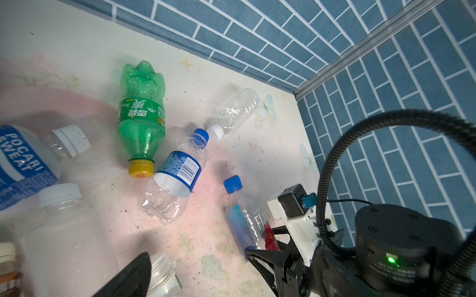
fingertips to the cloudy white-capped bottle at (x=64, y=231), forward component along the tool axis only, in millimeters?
52 mm
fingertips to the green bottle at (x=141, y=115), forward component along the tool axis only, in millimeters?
164 mm
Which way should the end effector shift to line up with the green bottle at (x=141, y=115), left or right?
Left
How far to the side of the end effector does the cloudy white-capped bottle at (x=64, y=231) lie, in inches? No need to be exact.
Left 6 in
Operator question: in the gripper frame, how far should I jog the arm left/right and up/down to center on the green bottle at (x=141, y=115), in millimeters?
Left 117 mm / up 40 mm
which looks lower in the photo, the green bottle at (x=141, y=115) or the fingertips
The fingertips
